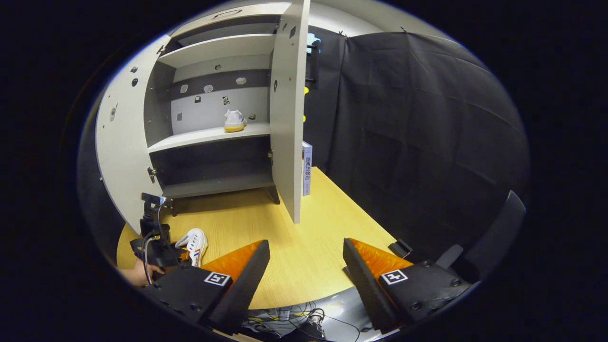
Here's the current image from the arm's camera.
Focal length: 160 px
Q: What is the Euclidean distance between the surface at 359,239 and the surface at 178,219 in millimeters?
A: That's roughly 710 mm.
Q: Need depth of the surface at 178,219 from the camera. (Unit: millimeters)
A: It's 431 mm away.
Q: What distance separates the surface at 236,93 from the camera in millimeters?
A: It's about 568 mm away.
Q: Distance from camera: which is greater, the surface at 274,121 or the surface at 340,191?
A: Looks like the surface at 340,191.
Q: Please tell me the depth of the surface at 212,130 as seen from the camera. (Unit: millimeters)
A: 518 mm, roughly.
